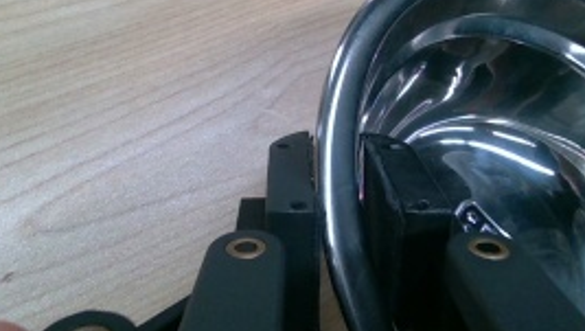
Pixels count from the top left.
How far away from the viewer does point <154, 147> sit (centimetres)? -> 12.0 centimetres
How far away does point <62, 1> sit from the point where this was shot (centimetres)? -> 12.8 centimetres
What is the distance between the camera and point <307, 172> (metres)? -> 0.090 metres
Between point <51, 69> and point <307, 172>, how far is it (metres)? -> 0.075 metres
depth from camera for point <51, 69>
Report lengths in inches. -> 4.7 inches
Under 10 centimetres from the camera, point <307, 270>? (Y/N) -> Y
